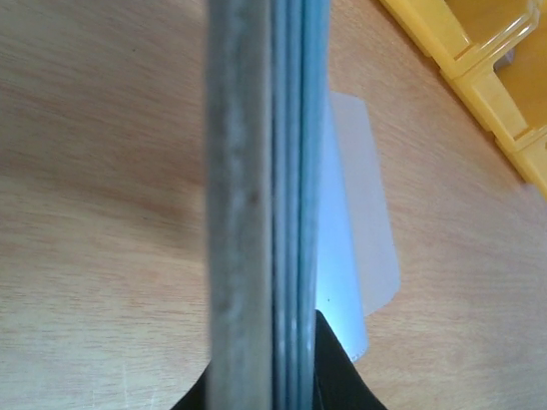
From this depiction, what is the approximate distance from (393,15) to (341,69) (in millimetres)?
72

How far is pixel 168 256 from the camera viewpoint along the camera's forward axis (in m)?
0.192

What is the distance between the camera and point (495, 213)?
411 millimetres

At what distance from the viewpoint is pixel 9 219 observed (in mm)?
153

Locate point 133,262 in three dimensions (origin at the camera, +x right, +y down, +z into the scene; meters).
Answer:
(-0.065, 0.027, 0.181)

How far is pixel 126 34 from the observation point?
18.1 centimetres

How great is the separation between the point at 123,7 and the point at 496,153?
393 millimetres

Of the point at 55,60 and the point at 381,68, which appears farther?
the point at 381,68

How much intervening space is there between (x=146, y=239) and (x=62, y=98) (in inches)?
2.82

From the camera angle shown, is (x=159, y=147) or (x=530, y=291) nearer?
(x=159, y=147)

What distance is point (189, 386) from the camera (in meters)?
0.197

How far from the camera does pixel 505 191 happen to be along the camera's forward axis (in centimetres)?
42.8

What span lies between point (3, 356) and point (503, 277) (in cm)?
44.2

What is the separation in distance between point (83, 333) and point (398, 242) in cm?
22.6

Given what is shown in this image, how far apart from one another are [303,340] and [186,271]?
14.5 centimetres

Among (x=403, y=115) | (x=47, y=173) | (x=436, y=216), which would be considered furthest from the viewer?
(x=436, y=216)

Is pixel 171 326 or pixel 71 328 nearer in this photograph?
pixel 71 328

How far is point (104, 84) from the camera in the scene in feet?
0.574

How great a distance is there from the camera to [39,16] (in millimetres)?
160

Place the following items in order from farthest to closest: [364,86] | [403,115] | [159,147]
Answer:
[403,115], [364,86], [159,147]

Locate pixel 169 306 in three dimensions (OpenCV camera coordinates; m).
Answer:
(-0.051, 0.049, 0.191)

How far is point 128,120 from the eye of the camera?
181 mm

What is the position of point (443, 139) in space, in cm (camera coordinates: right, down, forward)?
(15.5, -6.0, 35.0)
